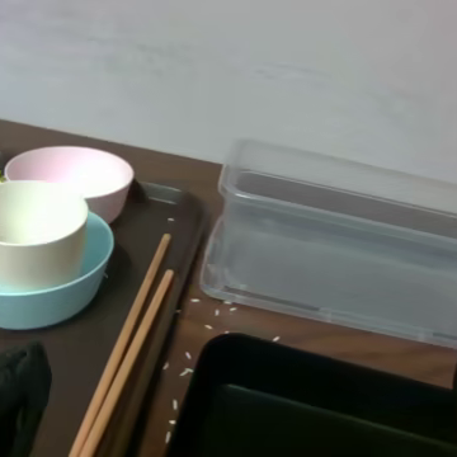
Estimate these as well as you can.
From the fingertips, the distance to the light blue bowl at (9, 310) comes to two hundred forty-two millimetres.
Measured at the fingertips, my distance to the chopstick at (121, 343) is two hundred twenty-six millimetres.
